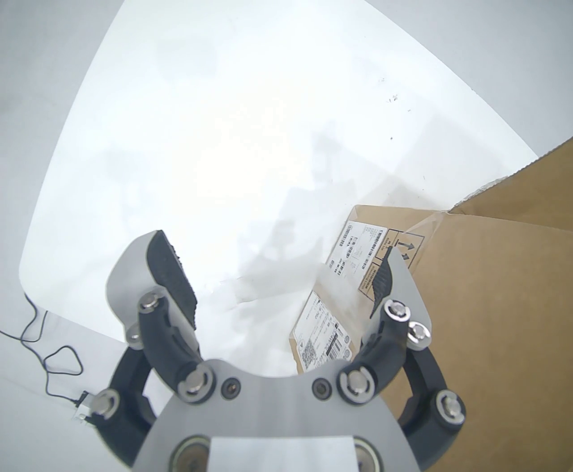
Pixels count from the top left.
(1) Estimate depth: the spot at pixel x=217, y=102.
(A) 0.267m
(B) 0.520m
(C) 1.016m
(D) 0.137m
Solution: A
(2) If I'm looking through this camera, how far away is the spot at pixel x=224, y=343?
(A) 0.626m
(B) 0.332m
Solution: B
(3) Please tell me the depth of the spot at pixel x=387, y=221 as seen from the camera.
(A) 0.452m
(B) 0.902m
(C) 0.227m
Solution: C
(4) Out of the spot at pixel x=498, y=91 and the spot at pixel x=224, y=41, which one is the farther away?
(A) the spot at pixel x=224, y=41
(B) the spot at pixel x=498, y=91
Solution: B
(5) Give me the range from the camera to the spot at pixel x=403, y=47.
(A) 0.503m
(B) 0.282m
(C) 0.158m
Solution: B
(6) How far off is the spot at pixel x=341, y=67 from whoever took this picture?
(A) 0.069m
(B) 0.278m
(C) 0.138m
Solution: B
